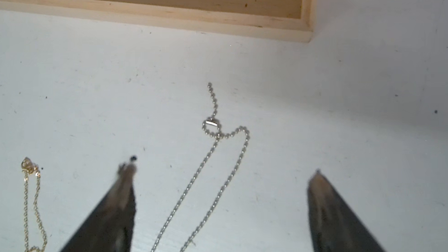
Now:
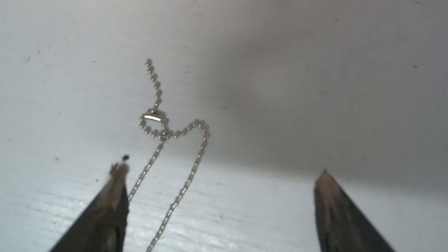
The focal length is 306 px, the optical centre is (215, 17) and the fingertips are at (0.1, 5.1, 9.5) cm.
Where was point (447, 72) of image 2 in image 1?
[420, 99]
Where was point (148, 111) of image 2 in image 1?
[208, 118]
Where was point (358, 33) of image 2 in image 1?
[355, 70]
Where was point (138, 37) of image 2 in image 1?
[203, 68]
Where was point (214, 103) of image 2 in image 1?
[253, 115]
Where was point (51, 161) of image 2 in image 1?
[140, 151]
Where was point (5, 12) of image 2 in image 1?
[116, 48]
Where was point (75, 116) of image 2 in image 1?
[158, 120]
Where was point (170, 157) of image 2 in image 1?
[222, 152]
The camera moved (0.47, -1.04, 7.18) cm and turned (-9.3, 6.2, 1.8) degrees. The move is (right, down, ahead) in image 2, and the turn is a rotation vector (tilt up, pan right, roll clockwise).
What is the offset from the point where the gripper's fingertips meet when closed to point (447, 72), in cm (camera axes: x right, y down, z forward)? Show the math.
Same point in image 1: (420, 99)
Lens distortion: small
Without the rotation = (420, 99) rotated by (9.3, -6.2, -1.8) degrees = (372, 39)
Disparity in x = 372 - 447 = -75 px
Pixels from centre = 372 - 215 = 157 px
Depth = (focal length * move right - pixels from centre * move ahead) / disparity = (306 * 0.47 - 157 * 7.18) / (-75) = (143.82 - 1127.26) / (-75) = -983.44 / (-75) = 13.1 cm
Right of the camera ~ 9.9 cm
Down from the camera ~ 2.2 cm
From the fingertips = (right, down, depth) - fingertips = (9.9, 2.2, 13.1) - (0.1, 5.1, 9.5) = (9.8, -2.9, 3.6) cm
Between the fingers? no
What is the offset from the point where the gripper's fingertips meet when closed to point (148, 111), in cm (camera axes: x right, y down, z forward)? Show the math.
Same point in image 1: (208, 118)
Lens distortion: small
Without the rotation = (208, 118) rotated by (9.3, -6.2, -1.8) degrees = (178, 66)
Disparity in y = 66 - 111 = -45 px
Pixels from centre = 66 - 17 = 49 px
Depth = (focal length * move down - pixels from centre * move ahead) / disparity = (306 * (-1.04) - 49 * 7.18) / (-45) = (-318.24 - 351.82) / (-45) = -670.06 / (-45) = 14.9 cm
Right of the camera ~ -3.3 cm
Down from the camera ~ 4.3 cm
From the fingertips = (right, down, depth) - fingertips = (-3.3, 4.3, 14.9) - (0.1, 5.1, 9.5) = (-3.4, -0.8, 5.4) cm
Between the fingers? no
